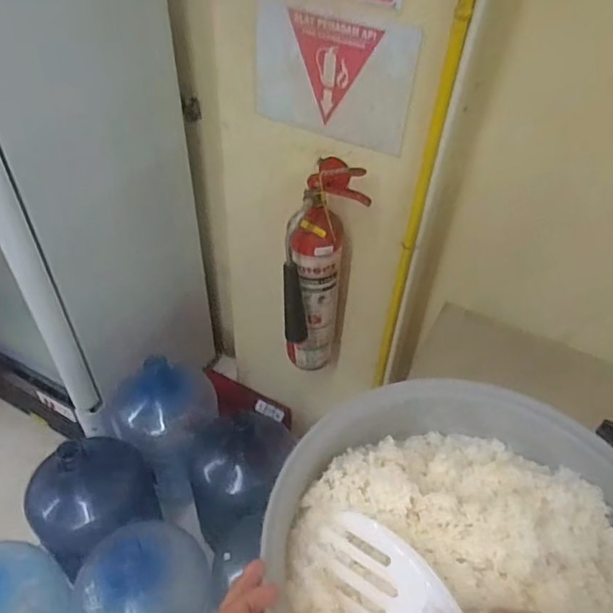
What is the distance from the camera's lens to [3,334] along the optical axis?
4.571ft

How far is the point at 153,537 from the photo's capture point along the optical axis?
1133 mm

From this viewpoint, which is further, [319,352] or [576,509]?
[319,352]

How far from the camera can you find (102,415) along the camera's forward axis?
1.452m

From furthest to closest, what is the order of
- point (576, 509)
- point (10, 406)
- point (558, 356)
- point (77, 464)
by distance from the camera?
point (10, 406)
point (77, 464)
point (558, 356)
point (576, 509)

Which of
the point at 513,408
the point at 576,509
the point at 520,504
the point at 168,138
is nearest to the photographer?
the point at 520,504

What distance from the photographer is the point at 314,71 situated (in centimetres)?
97.7

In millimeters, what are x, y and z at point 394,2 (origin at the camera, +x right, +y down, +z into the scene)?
(133, -457, 853)

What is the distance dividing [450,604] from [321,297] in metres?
0.810

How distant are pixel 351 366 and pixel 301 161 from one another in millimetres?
560

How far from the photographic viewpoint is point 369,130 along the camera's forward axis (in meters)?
1.011

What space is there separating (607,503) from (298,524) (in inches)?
11.30

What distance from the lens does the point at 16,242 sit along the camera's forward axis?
42.23 inches

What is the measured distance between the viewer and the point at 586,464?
0.518 metres

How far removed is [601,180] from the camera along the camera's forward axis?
1.075 metres

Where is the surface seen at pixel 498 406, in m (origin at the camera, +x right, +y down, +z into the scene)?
(0.198, 0.104, 0.563)

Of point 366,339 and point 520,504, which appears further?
point 366,339

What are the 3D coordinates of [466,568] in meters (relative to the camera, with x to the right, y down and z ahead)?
(0.129, 0.213, 0.437)

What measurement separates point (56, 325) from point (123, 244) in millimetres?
255

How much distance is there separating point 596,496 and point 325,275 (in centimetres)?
68.9

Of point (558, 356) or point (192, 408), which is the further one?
point (192, 408)

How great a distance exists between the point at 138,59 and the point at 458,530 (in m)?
1.088

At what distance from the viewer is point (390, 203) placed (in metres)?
1.088
